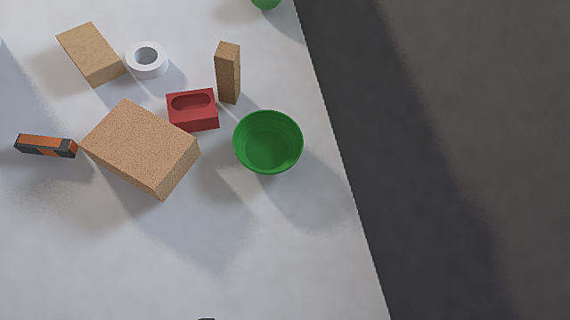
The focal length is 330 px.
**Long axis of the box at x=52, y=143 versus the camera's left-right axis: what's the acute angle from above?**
4 degrees

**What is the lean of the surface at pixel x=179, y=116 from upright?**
90 degrees

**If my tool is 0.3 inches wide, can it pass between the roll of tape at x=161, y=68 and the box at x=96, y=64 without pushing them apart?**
no

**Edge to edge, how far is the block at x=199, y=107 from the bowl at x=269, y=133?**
1.1 inches

